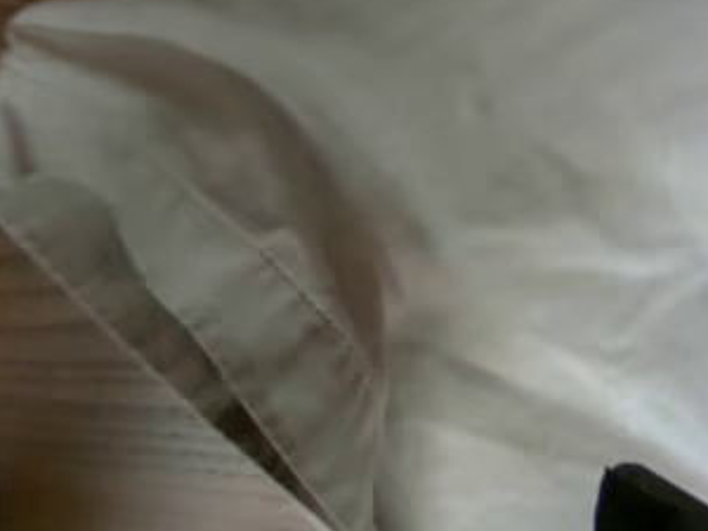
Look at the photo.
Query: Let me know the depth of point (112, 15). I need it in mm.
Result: The estimated depth of point (112, 15) from the camera is 190 millimeters.
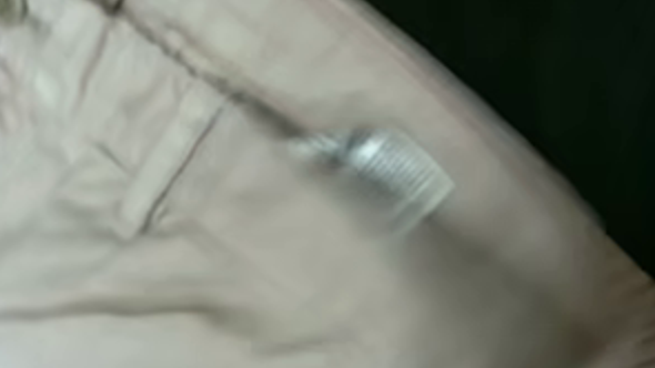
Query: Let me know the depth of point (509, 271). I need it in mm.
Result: The estimated depth of point (509, 271) from the camera is 199 millimeters.
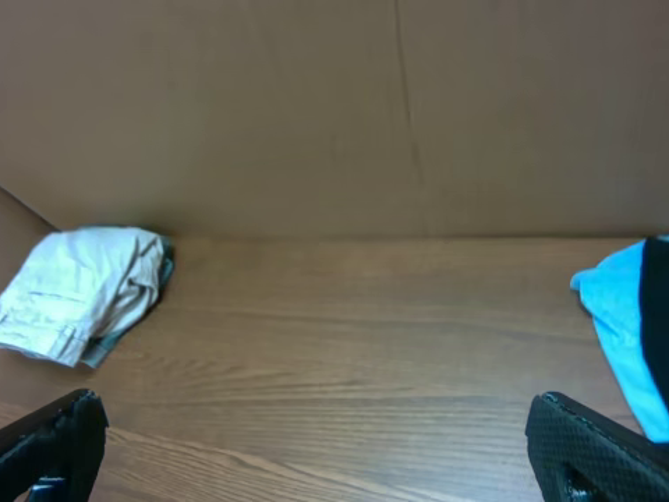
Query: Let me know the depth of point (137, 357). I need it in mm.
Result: The estimated depth of point (137, 357) from the camera is 738 millimeters.
